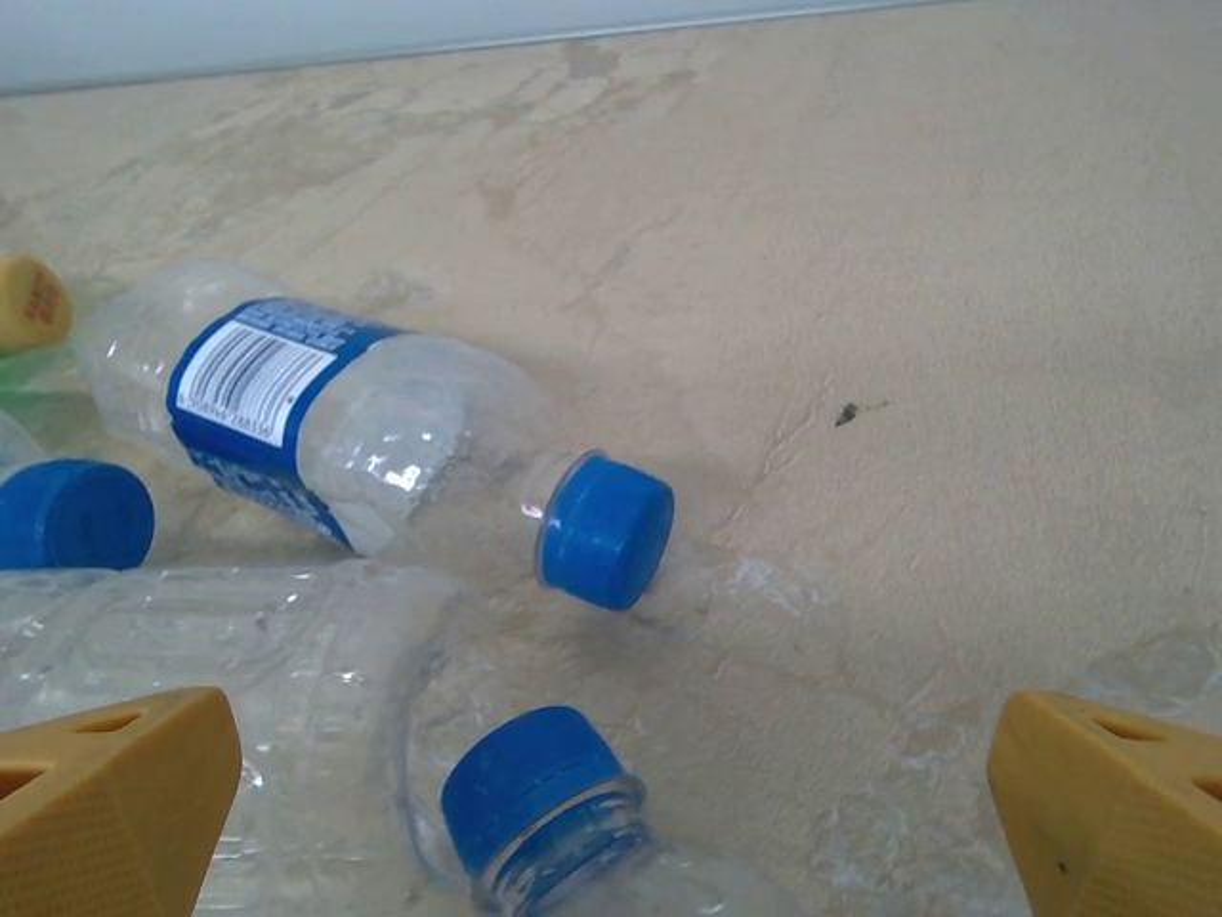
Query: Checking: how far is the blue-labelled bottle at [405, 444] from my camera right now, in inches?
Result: 6.1 in.
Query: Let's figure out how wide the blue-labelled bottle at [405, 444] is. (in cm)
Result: 5.3 cm.
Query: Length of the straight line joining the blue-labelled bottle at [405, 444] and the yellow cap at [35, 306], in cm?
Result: 17.5 cm.
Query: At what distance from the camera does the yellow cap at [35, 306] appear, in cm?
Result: 24.3 cm.
